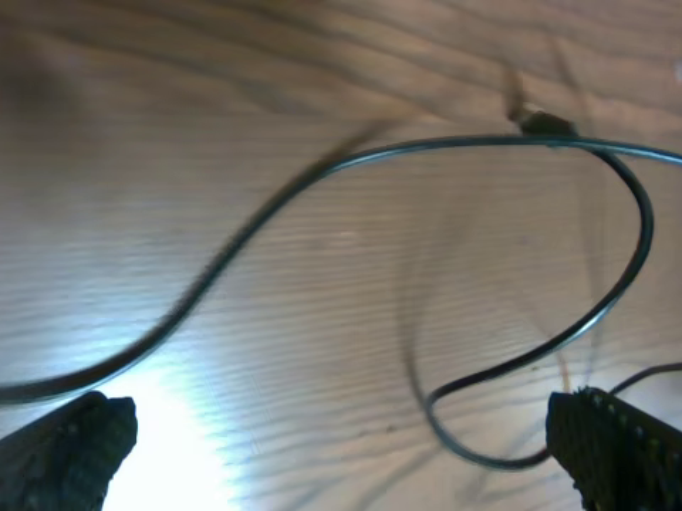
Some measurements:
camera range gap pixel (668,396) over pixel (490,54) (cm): 14.9
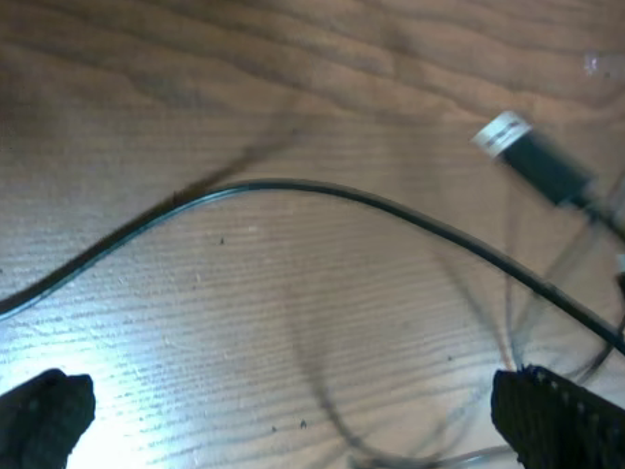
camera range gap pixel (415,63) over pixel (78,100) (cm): 8.0
